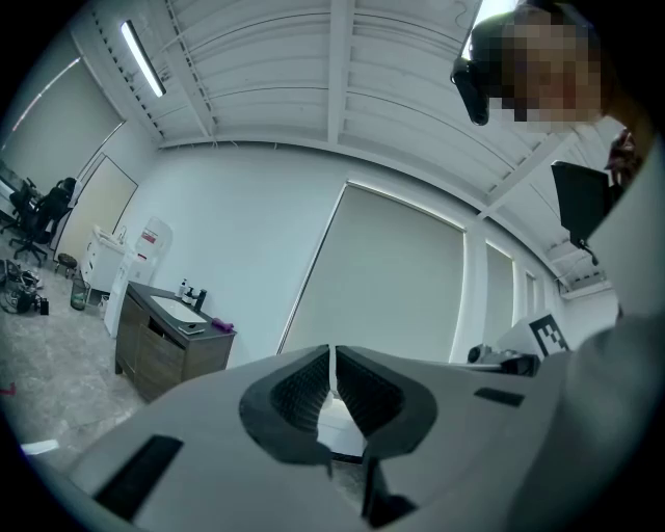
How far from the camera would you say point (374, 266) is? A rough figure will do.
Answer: 1.4m.
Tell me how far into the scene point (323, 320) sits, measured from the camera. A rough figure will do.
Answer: 1.3m.
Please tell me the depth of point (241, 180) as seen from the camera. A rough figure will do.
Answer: 1.5m.
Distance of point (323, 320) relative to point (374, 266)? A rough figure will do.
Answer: 0.7m.
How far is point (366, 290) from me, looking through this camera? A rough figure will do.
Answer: 1.4m.
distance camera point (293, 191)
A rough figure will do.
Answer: 1.5m.
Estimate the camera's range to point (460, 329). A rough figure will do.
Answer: 1.3m.
